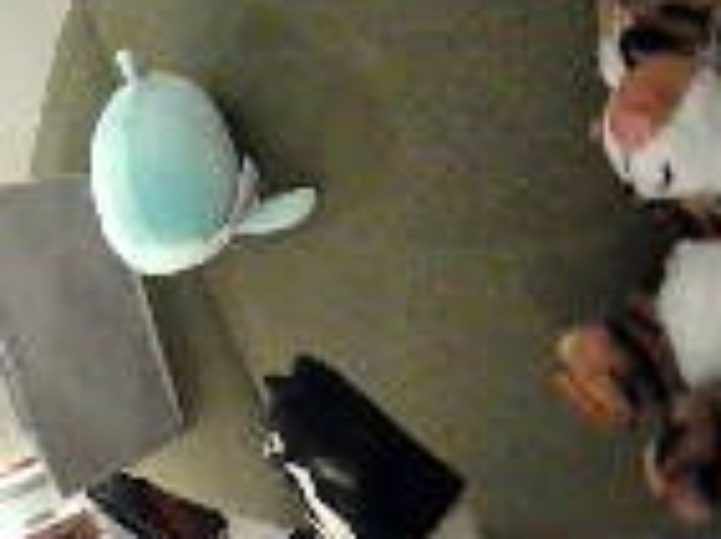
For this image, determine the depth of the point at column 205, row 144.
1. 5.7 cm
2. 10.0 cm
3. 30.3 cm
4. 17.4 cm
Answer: 4
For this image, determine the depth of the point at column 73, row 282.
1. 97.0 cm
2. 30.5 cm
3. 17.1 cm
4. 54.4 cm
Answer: 2
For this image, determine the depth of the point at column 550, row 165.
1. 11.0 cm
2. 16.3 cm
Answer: 2
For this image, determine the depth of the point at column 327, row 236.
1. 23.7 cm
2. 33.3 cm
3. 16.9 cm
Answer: 1
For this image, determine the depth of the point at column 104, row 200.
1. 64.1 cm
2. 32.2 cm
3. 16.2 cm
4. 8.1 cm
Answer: 3
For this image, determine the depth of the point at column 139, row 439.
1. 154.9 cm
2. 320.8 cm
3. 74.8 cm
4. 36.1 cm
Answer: 4
